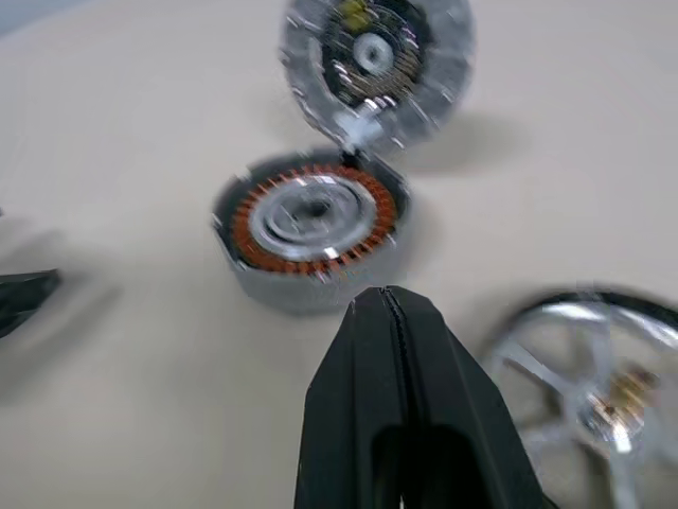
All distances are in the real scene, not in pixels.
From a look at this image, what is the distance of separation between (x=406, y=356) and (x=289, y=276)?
99 millimetres

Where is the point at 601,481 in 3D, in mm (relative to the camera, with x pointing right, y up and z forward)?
(81, -69, 125)

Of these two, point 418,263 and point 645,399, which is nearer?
point 645,399

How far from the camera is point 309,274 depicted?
0.550ft

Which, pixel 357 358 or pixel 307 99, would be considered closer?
pixel 357 358

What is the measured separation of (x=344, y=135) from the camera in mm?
216

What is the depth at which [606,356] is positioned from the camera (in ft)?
0.48

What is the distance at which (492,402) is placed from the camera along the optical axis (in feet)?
0.21

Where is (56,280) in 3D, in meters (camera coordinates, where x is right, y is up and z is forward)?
(-0.140, -0.013, 0.209)

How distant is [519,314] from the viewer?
6.54 inches

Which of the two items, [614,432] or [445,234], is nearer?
[614,432]

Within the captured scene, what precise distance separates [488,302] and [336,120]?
117 mm

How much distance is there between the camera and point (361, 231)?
7.18 inches

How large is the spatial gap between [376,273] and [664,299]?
11.2 cm

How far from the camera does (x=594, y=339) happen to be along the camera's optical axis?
15.3 centimetres

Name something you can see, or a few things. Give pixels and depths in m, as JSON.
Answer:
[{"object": "spoked rotor", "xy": [593, 381], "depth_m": 0.143}]

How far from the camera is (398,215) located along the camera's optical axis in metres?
0.19
